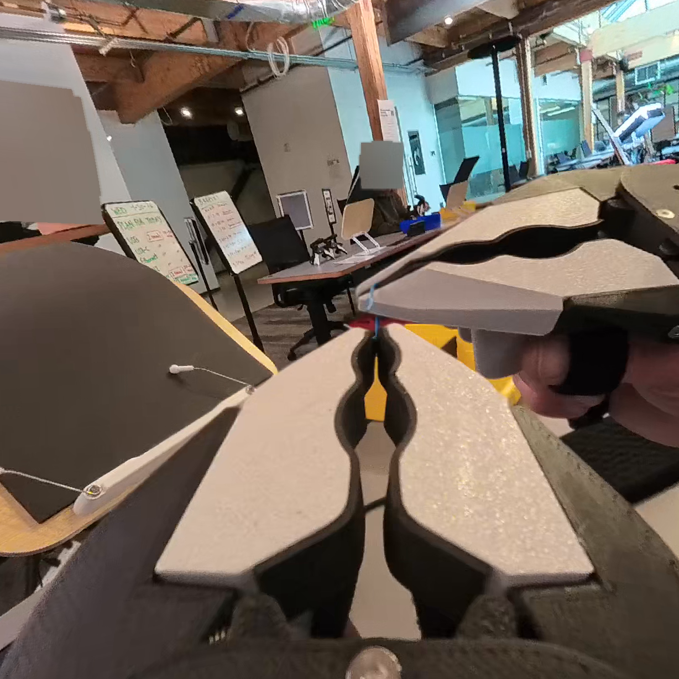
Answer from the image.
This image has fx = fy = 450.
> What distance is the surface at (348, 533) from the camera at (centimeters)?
6.8
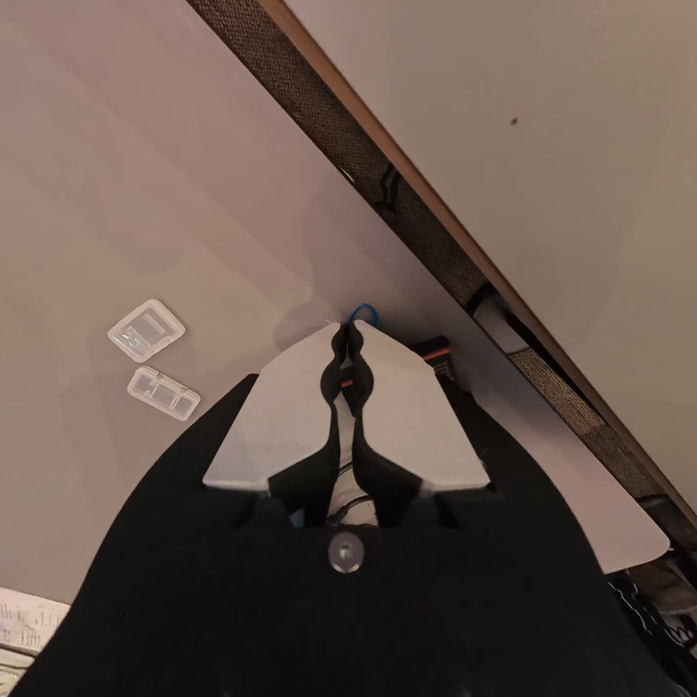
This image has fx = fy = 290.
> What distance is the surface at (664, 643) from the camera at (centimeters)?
100.5
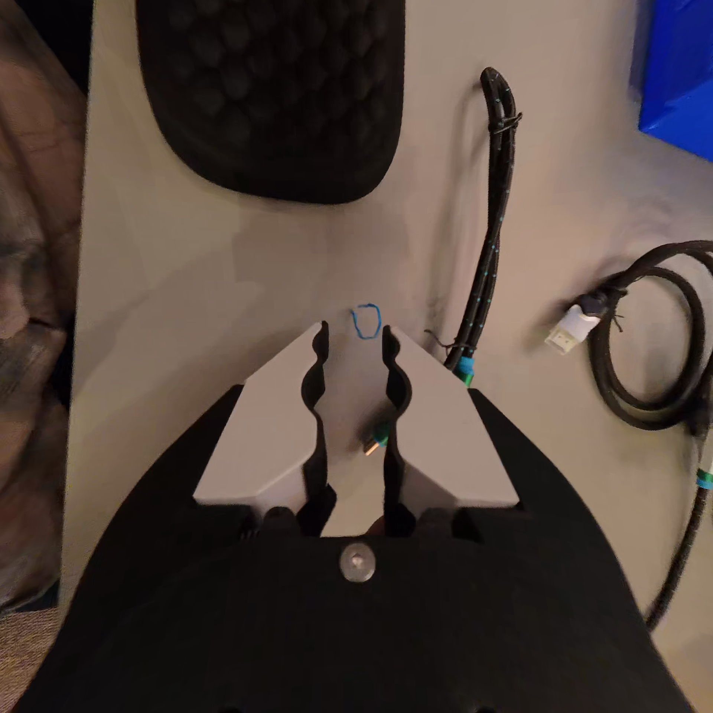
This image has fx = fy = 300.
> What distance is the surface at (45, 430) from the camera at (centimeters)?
15.4
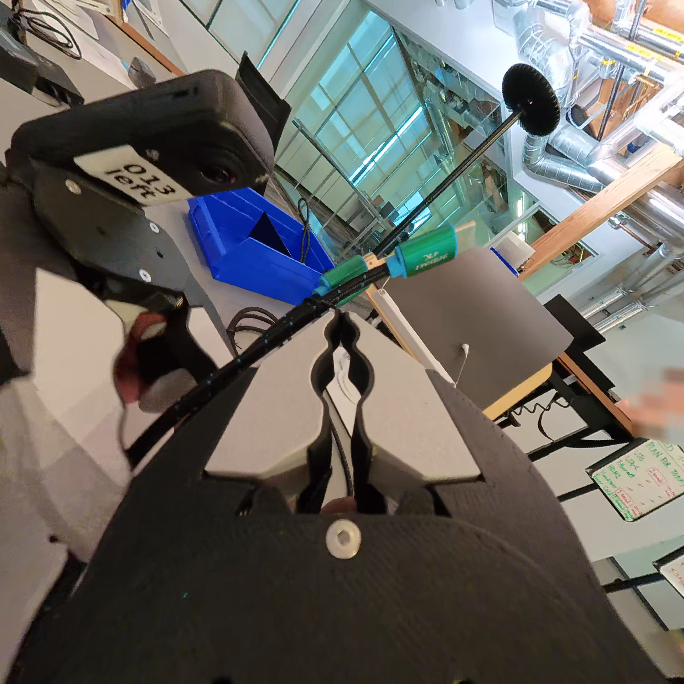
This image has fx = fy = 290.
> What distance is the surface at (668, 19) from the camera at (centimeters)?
220.6
